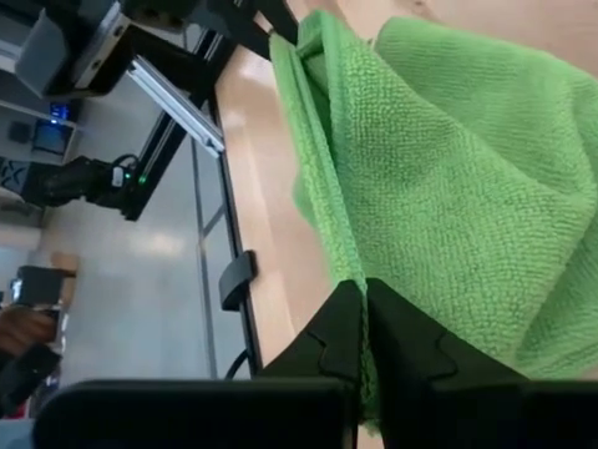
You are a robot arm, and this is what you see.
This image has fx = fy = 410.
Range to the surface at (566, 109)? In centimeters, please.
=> Maybe 14.3 centimeters.
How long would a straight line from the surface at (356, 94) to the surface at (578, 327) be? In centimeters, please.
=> It's about 11.2 centimeters.
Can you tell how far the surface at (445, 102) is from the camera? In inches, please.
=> Approximately 7.4 inches.
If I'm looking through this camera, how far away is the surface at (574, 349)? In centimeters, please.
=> 13.1 centimeters.
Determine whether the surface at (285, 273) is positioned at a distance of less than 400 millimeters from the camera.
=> yes
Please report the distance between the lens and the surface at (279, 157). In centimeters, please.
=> Roughly 31.3 centimeters.
